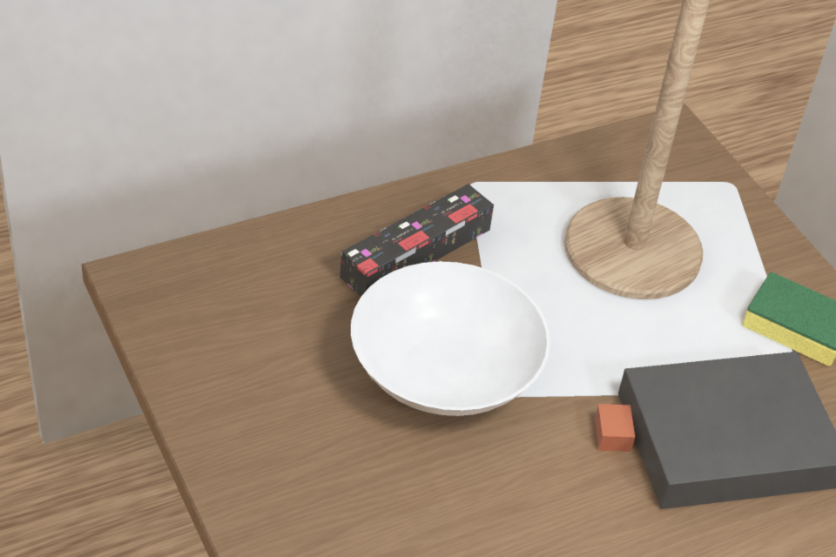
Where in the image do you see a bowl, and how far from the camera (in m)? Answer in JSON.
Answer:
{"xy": [449, 338], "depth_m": 1.509}

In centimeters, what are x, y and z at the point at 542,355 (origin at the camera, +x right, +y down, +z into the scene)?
(11.7, 7.2, 144.4)

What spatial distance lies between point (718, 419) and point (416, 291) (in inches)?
12.45

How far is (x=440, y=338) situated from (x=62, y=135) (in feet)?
1.934

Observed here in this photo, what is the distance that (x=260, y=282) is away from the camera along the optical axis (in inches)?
60.93

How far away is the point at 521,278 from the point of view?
5.186 ft

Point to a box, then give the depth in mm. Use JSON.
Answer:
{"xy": [730, 429], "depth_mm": 1411}

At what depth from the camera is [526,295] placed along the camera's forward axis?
4.890 feet

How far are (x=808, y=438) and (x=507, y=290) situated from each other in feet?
1.036

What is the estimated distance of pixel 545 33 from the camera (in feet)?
6.801

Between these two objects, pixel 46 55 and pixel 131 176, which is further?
pixel 131 176

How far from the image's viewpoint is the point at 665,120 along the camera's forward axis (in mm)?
1479

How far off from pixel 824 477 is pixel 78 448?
1.159 m

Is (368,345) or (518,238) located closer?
(368,345)

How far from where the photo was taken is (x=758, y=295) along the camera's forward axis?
5.080ft

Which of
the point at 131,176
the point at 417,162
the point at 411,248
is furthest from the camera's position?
the point at 417,162

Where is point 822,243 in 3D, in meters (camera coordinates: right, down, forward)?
(0.520, -0.045, 1.982)

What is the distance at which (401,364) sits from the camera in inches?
58.25

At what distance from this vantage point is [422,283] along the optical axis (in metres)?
1.514
